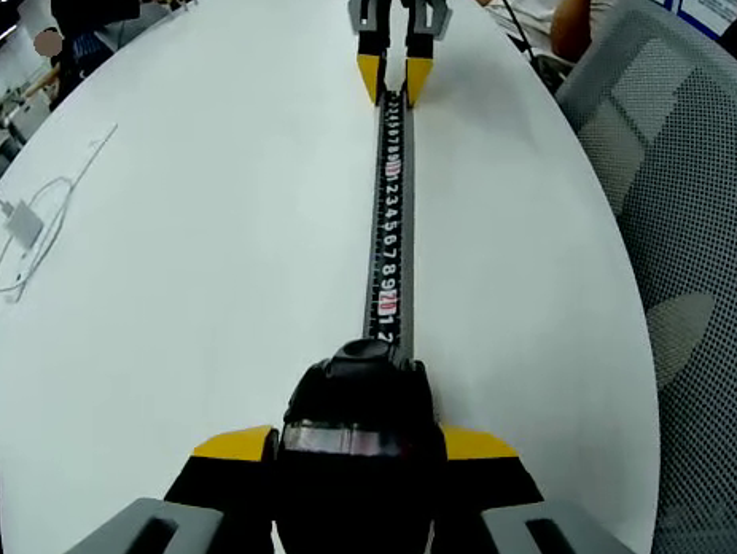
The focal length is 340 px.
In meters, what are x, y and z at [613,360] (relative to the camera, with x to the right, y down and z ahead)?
(0.145, 0.050, 0.157)

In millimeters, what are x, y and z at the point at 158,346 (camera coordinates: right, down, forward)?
(-141, 47, 191)

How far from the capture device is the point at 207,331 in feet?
0.635

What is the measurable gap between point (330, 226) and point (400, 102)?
142 mm

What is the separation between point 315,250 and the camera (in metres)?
0.214

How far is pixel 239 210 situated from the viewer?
0.788 feet

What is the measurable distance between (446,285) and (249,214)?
15.0cm

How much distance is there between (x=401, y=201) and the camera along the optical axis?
218mm

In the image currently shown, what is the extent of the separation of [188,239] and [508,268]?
22.9 centimetres

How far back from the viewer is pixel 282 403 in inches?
6.65

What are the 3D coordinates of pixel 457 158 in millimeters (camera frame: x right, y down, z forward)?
(69, -91, 242)

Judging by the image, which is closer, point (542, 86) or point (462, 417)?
point (462, 417)

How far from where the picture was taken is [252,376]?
177mm

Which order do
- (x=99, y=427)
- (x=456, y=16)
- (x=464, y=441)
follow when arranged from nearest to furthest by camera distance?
(x=464, y=441), (x=99, y=427), (x=456, y=16)

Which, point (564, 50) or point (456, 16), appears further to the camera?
point (564, 50)

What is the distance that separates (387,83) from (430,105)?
0.061 m

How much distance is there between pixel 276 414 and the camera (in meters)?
0.166

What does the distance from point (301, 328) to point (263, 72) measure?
36.0 cm

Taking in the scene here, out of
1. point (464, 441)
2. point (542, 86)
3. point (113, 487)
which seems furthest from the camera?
point (542, 86)

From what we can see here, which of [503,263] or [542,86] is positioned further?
[542,86]

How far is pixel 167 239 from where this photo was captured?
236 mm

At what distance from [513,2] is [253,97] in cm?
94.2

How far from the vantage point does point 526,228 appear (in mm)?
206
